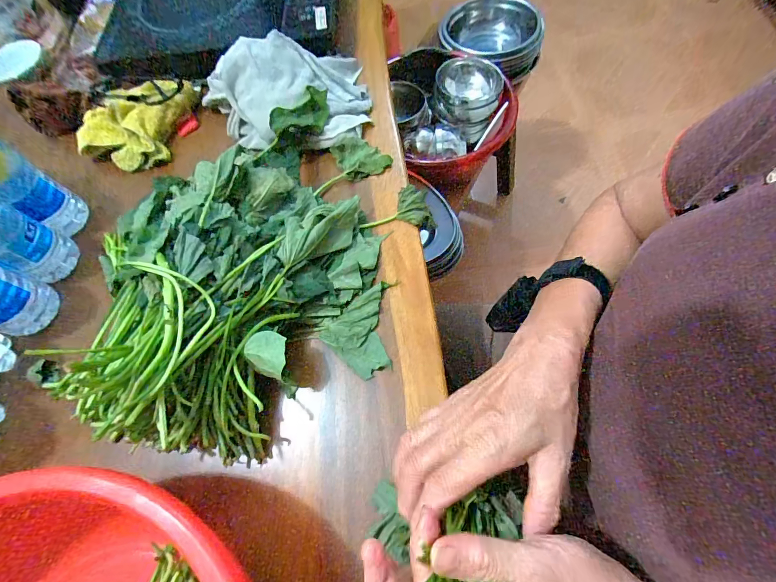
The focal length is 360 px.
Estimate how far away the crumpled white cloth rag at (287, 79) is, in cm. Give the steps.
Edges: (201, 100), (371, 100)
Actual size ≈ 22.3 cm
Size in pixels = 371 - 201 = 170 px
Depth = focal length * actual size / size in pixels = 360 * 22.3 / 170 = 47.2 cm
